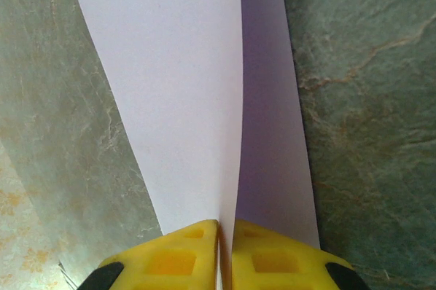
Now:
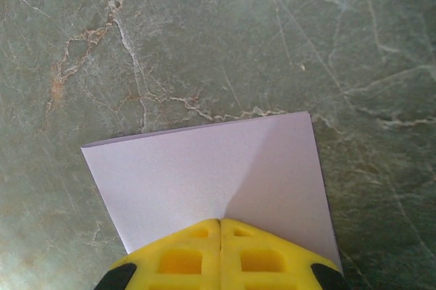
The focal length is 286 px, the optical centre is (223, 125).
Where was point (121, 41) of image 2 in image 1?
out of view
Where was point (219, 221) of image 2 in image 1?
moved
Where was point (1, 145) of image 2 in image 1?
[38, 91]
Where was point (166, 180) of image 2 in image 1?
out of view
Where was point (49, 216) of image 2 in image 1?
[79, 143]
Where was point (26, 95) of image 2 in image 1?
[39, 10]
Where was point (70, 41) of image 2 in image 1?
out of view
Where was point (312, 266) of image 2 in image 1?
on the gripper
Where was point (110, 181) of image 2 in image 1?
[103, 42]
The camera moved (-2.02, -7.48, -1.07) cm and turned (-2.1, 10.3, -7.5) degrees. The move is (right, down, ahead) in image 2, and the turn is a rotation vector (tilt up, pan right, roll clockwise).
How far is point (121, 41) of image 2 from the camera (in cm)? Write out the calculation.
In image 1: out of view, so can't triangulate
Depth ~ 9.4 cm
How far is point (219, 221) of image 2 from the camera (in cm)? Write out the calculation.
In image 1: it moved, so can't triangulate
Depth ~ 8.8 cm
